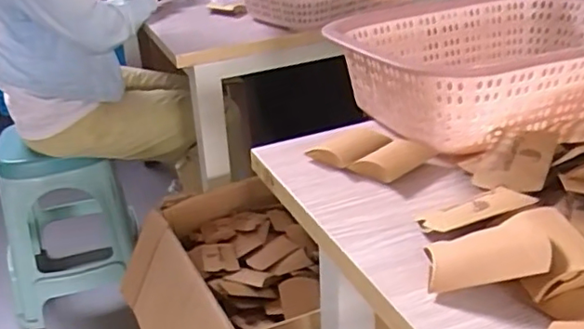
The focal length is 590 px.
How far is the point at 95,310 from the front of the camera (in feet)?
4.99

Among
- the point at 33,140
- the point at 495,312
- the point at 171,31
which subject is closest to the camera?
the point at 495,312

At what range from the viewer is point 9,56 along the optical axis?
4.298ft

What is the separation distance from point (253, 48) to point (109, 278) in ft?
2.53

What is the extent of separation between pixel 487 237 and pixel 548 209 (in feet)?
0.18

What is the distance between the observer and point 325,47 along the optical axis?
3.757 feet

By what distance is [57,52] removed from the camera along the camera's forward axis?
4.208 feet

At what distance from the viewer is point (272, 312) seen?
2.931 ft

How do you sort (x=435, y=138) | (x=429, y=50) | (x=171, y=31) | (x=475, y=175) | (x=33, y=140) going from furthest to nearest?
(x=33, y=140), (x=171, y=31), (x=429, y=50), (x=435, y=138), (x=475, y=175)

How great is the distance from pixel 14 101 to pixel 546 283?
1327mm

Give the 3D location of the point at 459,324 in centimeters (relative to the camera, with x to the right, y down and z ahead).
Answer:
(11.1, 10.8, 41.2)

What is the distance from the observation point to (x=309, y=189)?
58.2 centimetres

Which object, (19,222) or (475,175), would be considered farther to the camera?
(19,222)

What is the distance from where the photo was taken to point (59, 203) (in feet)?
5.94

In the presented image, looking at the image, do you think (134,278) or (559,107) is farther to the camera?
(134,278)

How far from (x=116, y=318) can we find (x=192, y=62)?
778mm

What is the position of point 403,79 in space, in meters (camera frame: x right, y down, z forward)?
(0.108, -0.084, 0.593)

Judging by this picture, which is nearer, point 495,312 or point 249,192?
point 495,312

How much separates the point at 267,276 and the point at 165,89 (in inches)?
32.80

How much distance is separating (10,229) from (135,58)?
606 mm

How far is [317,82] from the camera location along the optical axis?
1.20m

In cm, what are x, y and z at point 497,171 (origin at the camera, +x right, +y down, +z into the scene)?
(18.1, 0.6, 54.7)

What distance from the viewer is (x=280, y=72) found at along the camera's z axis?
117.8 centimetres
